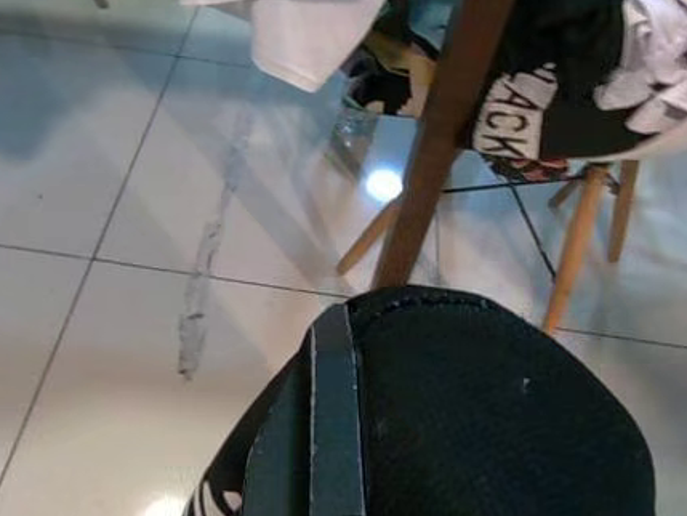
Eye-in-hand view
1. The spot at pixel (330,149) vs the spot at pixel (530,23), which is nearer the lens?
spot at pixel (530,23)
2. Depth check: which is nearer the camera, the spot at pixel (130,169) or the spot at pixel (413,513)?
spot at pixel (413,513)
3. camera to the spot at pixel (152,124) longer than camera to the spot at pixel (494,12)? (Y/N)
Y.
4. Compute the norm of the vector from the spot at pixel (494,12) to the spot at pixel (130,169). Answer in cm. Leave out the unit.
84.1
